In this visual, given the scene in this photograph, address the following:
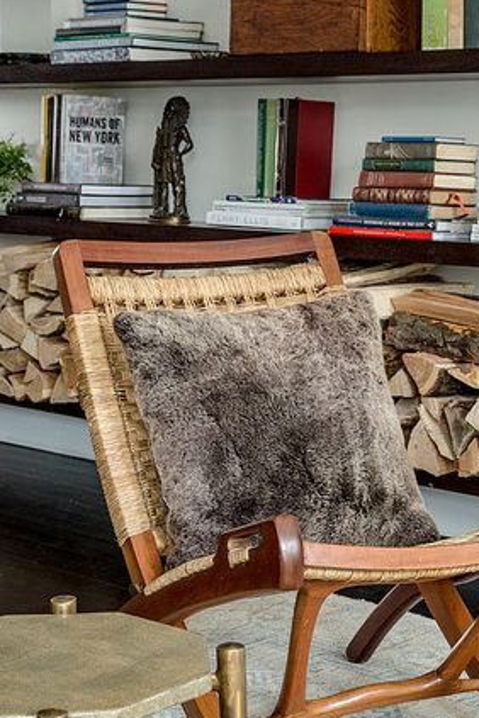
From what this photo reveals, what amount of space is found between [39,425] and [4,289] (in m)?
0.59

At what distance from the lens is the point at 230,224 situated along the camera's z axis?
3.82m

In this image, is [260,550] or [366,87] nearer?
[260,550]

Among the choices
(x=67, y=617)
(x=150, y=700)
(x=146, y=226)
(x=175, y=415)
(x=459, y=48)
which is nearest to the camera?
(x=150, y=700)

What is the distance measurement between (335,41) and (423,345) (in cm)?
75

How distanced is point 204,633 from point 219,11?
1964 mm

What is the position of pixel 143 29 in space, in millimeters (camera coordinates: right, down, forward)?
(-257, -879, 4085)

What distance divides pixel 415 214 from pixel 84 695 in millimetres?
2073

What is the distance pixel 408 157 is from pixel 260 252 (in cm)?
94

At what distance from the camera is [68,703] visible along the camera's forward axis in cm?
149

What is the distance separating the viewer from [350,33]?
11.6 ft

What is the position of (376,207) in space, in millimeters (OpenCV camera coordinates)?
(310, -343, 3485)

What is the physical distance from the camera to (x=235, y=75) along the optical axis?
377 centimetres

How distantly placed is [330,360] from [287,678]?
0.52m

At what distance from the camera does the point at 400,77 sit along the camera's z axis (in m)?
3.62

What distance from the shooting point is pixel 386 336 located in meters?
3.48

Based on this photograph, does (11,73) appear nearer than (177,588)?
No

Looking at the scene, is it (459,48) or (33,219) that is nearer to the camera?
(459,48)

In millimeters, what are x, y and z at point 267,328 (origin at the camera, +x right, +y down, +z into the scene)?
(44, -48, 2407)

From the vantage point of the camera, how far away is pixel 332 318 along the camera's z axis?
2.47m

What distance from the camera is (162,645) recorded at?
1.68 metres

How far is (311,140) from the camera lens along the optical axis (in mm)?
3877

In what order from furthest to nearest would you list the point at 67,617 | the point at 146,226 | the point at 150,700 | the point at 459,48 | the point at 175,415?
the point at 146,226, the point at 459,48, the point at 175,415, the point at 67,617, the point at 150,700
